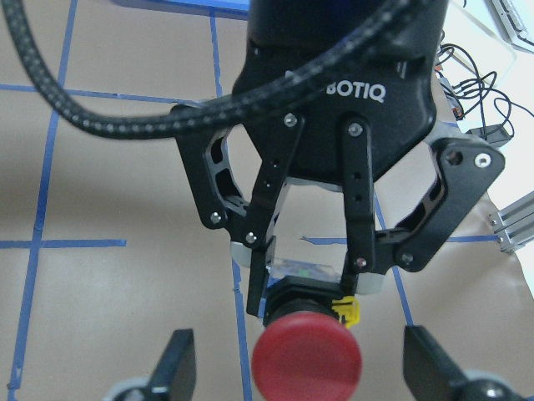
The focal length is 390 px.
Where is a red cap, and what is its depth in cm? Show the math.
Position in the image: (306, 357)
Opposite edges: (253, 356), (360, 356)
Apparent size = 360 - 253 = 107 px
True size ~ 3.6 cm
Distance = focal length * true size / apparent size = 390 * 3.6 / 107 = 13.1 cm
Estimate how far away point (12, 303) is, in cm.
42.5
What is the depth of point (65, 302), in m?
0.440
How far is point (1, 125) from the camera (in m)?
0.521
